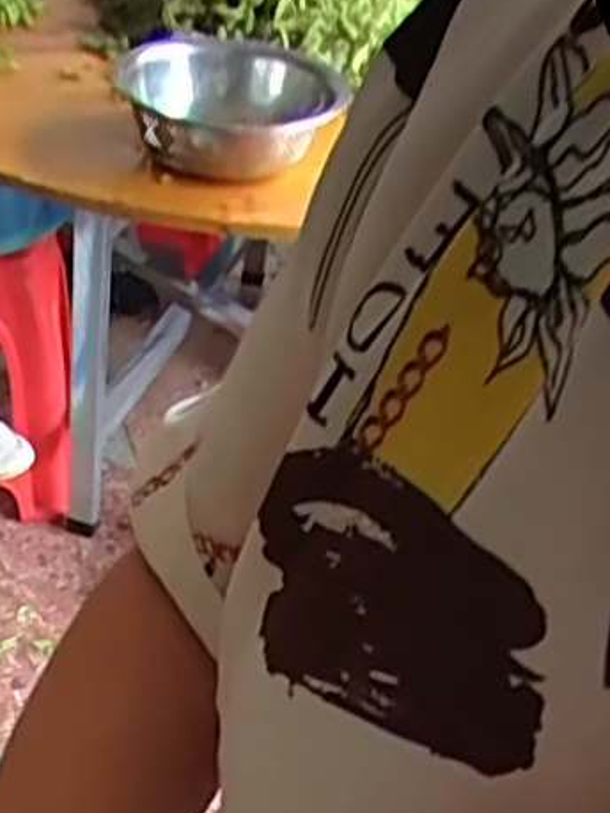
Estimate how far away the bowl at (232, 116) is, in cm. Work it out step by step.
Edge pixels: (113, 70), (348, 106)
Real size ≈ 25.0 cm
Apparent size = √((348 − 113)² + (106 − 70)²) = 238 px
Focal length ≈ 1060 px
Distance from the camera = focal length × real size ÷ apparent size = 1060 × 25.0 ÷ 238 = 111.3 cm
